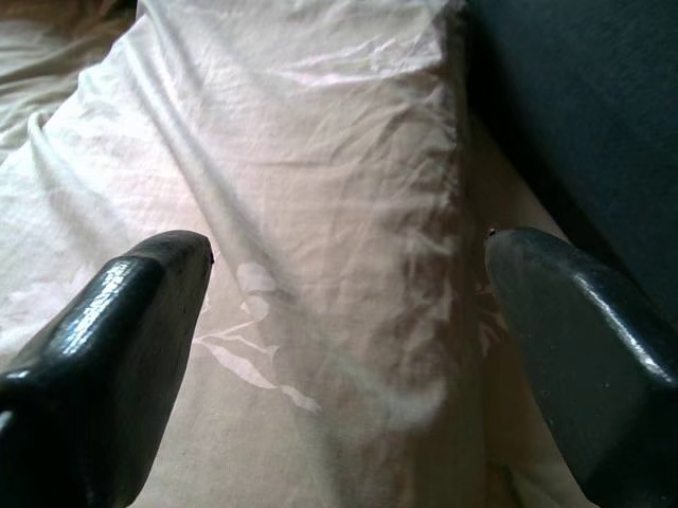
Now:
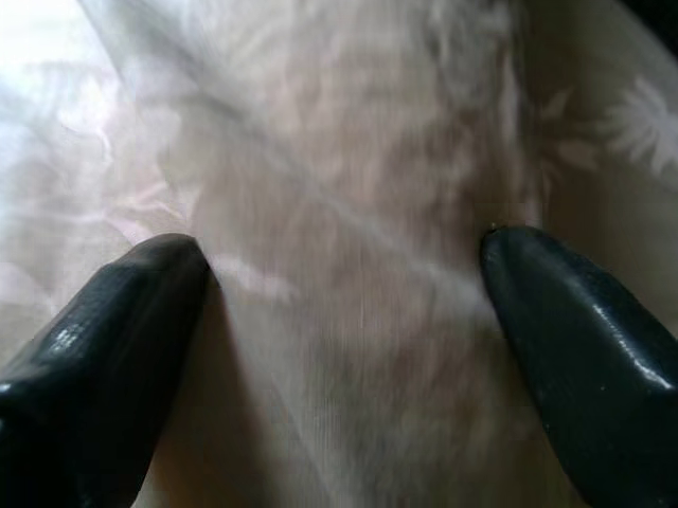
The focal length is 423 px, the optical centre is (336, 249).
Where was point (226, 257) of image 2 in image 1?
[287, 386]
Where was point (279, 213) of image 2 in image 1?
[316, 367]
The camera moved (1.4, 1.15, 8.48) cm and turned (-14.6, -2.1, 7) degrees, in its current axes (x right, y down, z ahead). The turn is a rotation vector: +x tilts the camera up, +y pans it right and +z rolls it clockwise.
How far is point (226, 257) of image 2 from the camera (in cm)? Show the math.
Same point in image 1: (287, 386)
Lens distortion: small
Corrected for the turn = (287, 386) rotated by (14.6, 2.1, -7) degrees = (314, 277)
Disparity in x = 314 − 226 = 88 px
Pixels from centre = 314 − 336 = -22 px
Depth = (focal length × move right − pixels from centre × move ahead) ÷ disparity = (423 × 1.4 − (-22) × 8.48) ÷ 88 = (592.2 − (-186.56)) ÷ 88 = 778.76 ÷ 88 = 8.8 cm
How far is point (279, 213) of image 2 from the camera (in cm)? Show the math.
Same point in image 1: (316, 367)
Lens distortion: small
Corrected for the turn = (316, 367) rotated by (14.6, 2.1, -7) degrees = (340, 257)
Disparity in x = 340 − 279 = 61 px
Pixels from centre = 340 − 336 = 4 px
Depth = (focal length × move right − pixels from centre × move ahead) ÷ disparity = (423 × 1.4 − 4 × 8.48) ÷ 61 = (592.2 − 33.92) ÷ 61 = 558.28 ÷ 61 = 9.2 cm
